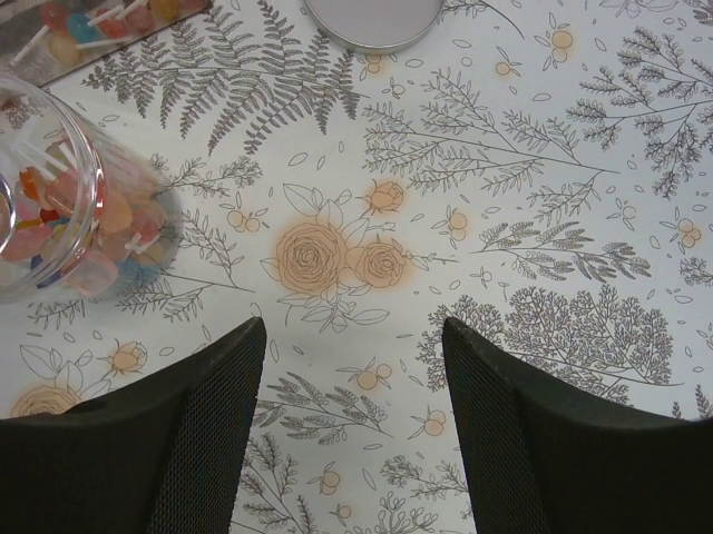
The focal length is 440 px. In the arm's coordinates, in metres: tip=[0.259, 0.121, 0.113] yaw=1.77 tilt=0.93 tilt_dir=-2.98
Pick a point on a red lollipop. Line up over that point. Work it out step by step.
Red lollipop: at (52, 22)
Where the gripper would land: (346, 316)
Error right in the image: about -0.163 m
Error up in the image: about 0.162 m
Image right, in the arm's axes = (cos(yaw), sin(yaw)) = (cos(1.77), sin(1.77)) = (-0.198, 0.980)
Image up, in the arm's axes = (-sin(yaw), cos(yaw)) = (-0.980, -0.198)
Move = error right * image right + error up * image up = -0.163 * (-0.198, 0.980) + 0.162 * (-0.980, -0.198) = (-0.126, -0.192) m
New position = tip + move = (0.259, 0.121) + (-0.126, -0.192) = (0.133, -0.071) m
Distance to move = sqrt((-0.126)^2 + (-0.192)^2) = 0.230 m
Already lined up (within 0.02 m)? 0.230 >= 0.02, so no
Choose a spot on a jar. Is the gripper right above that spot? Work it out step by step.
Jar: at (90, 216)
Where the gripper would land: (346, 316)
Error right in the image: about -0.095 m
Error up in the image: about 0.040 m
Image right, in the arm's axes = (cos(yaw), sin(yaw)) = (cos(1.77), sin(1.77)) = (-0.198, 0.980)
Image up, in the arm's axes = (-sin(yaw), cos(yaw)) = (-0.980, -0.198)
Move = error right * image right + error up * image up = -0.095 * (-0.198, 0.980) + 0.040 * (-0.980, -0.198) = (-0.020, -0.101) m
New position = tip + move = (0.259, 0.121) + (-0.020, -0.101) = (0.239, 0.020) m
Distance to move = sqrt((-0.020)^2 + (-0.101)^2) = 0.103 m
Lined up (within 0.02 m)? 0.103 >= 0.02, so no
